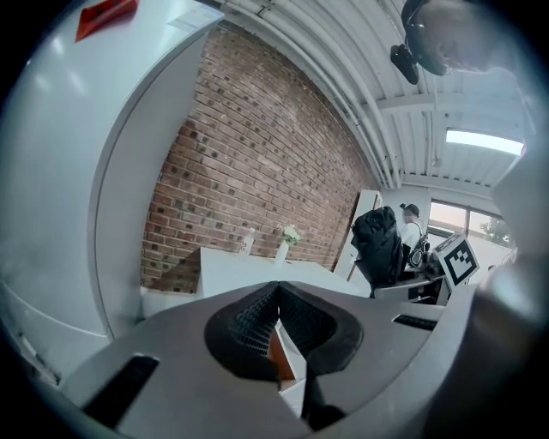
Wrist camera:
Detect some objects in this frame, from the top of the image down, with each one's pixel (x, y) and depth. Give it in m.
- white vase with flowers: [291, 237]; 0.924 m
- white bottle: [248, 241]; 0.801 m

